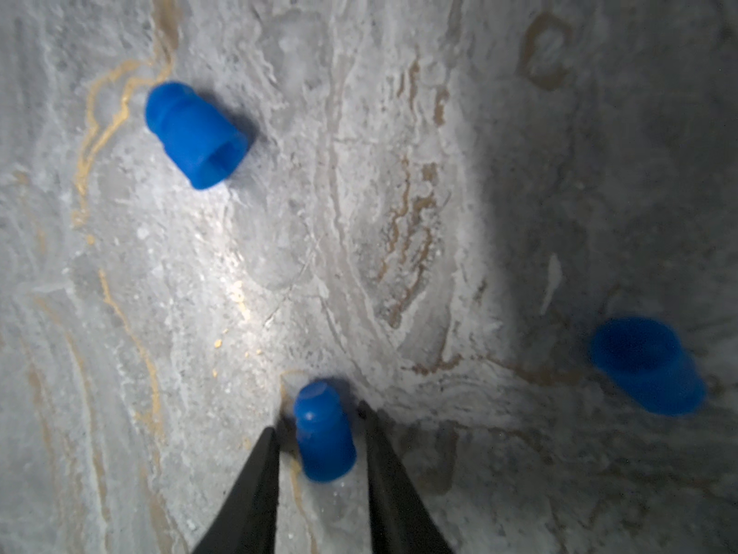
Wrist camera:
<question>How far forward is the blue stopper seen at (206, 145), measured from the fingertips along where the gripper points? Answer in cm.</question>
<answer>about 0.6 centimetres</answer>
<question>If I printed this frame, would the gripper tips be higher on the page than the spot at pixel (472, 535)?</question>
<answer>yes</answer>
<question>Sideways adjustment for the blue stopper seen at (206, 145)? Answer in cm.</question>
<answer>left by 2.6 centimetres</answer>
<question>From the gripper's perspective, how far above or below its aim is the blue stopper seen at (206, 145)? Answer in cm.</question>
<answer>up by 8.1 centimetres</answer>
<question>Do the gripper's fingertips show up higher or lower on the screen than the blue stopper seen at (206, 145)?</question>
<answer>lower</answer>
